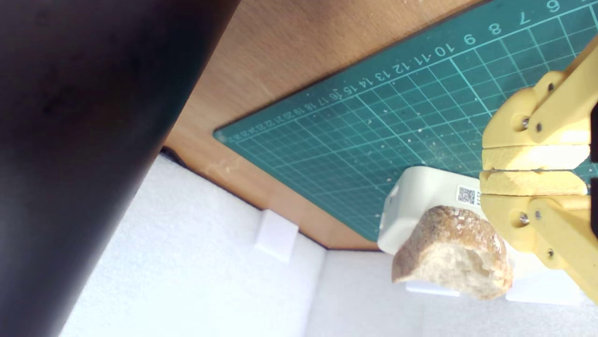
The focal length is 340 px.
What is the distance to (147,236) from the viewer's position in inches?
18.02

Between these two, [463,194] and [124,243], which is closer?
[463,194]

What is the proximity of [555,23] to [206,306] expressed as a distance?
1.596 feet

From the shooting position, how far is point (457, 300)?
1.522 feet

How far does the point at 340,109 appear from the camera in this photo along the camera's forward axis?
11.34 inches

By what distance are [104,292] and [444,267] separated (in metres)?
0.378

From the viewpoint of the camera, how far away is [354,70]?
24.6cm

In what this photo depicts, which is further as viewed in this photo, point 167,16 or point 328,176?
point 328,176

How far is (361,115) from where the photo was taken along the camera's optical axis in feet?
0.940

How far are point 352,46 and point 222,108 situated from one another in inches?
6.32

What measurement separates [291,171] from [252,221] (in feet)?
0.571

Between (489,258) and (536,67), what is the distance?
0.138 metres

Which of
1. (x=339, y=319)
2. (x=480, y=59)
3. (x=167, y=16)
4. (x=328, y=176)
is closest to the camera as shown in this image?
(x=167, y=16)

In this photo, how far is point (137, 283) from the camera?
0.442 m

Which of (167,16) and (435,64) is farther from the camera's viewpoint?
(435,64)

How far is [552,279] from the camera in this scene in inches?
14.97

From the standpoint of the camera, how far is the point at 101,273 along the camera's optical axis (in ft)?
1.374

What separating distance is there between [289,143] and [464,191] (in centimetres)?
17.1

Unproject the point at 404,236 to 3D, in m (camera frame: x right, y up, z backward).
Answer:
(0.110, -0.058, -0.331)

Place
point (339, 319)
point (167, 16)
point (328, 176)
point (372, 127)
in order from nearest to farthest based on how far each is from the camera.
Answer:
point (167, 16)
point (372, 127)
point (328, 176)
point (339, 319)

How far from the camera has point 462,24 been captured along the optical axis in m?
0.192

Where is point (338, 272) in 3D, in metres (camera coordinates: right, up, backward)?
(0.088, -0.174, -0.627)

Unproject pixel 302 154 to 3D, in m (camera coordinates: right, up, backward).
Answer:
(0.015, 0.023, -0.375)
